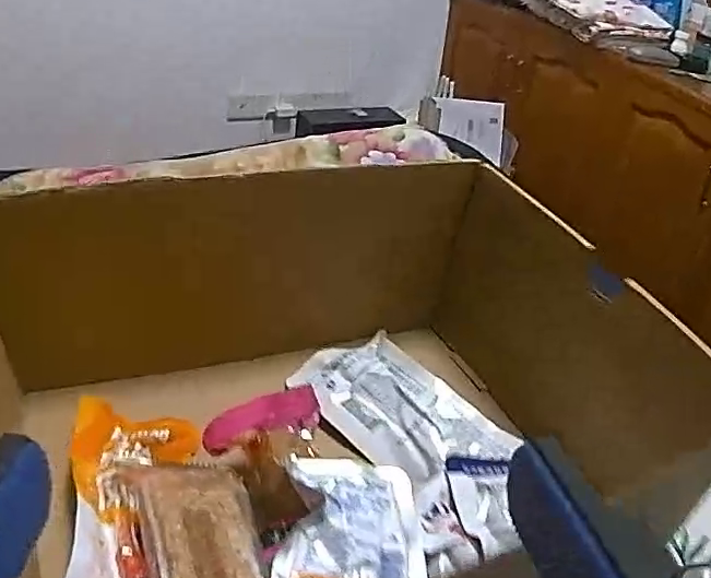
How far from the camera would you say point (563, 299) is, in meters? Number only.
0.353
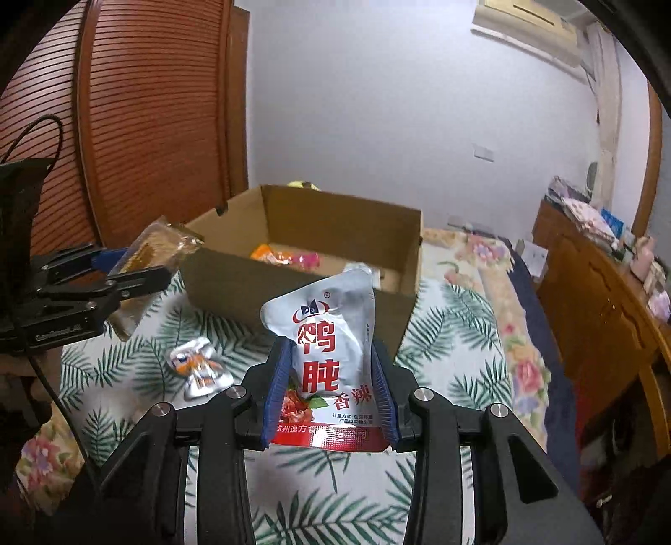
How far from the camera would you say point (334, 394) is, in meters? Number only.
0.115
